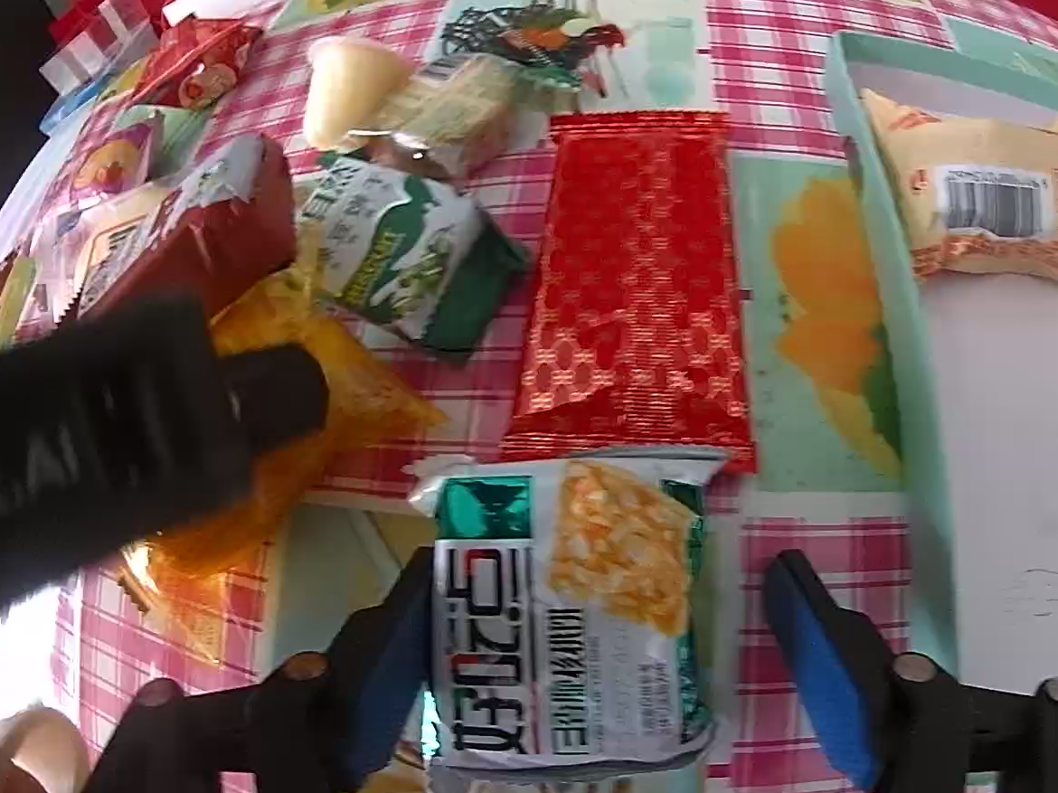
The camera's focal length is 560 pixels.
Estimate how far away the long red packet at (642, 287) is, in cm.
15.2
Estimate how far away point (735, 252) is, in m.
0.16
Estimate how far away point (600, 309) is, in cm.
14.3
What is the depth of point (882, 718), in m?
0.07
